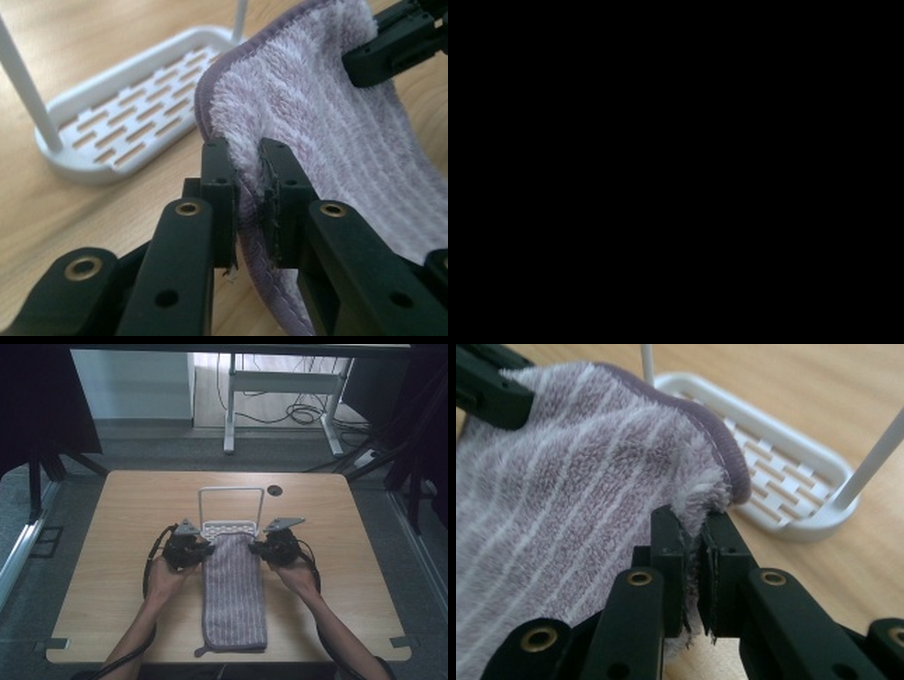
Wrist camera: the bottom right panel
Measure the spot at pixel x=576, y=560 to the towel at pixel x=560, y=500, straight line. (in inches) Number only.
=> 1.0
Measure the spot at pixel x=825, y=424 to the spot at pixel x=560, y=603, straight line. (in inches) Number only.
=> 8.4
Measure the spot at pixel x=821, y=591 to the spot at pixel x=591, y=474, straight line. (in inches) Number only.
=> 5.1
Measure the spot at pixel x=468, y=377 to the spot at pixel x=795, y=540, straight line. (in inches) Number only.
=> 6.9
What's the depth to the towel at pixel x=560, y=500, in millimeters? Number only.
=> 121
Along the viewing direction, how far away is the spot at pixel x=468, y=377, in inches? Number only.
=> 4.6
